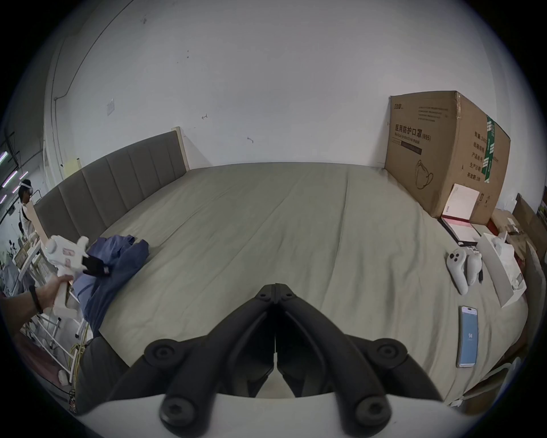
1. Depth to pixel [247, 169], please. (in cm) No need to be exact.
96 centimeters
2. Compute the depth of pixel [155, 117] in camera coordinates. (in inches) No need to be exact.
39 inches
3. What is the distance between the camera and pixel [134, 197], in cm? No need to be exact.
73 centimeters
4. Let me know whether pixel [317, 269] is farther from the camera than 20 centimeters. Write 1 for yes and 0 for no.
1
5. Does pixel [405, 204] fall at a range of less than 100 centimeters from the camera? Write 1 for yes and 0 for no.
1
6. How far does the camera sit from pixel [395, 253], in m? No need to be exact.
0.33 meters
